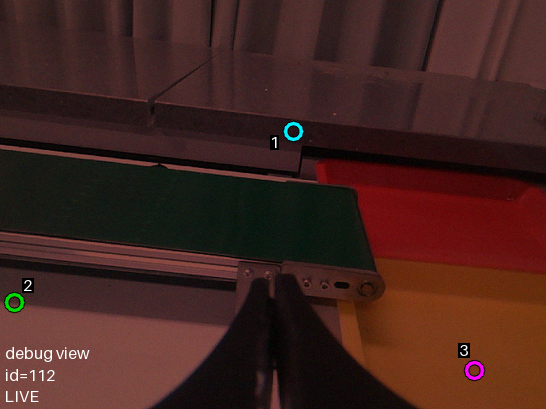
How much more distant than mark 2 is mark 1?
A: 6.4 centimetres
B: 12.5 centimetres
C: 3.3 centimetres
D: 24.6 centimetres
D
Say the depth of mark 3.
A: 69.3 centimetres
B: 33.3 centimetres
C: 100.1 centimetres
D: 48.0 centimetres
B
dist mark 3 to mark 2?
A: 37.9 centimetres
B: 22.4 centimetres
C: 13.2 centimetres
A
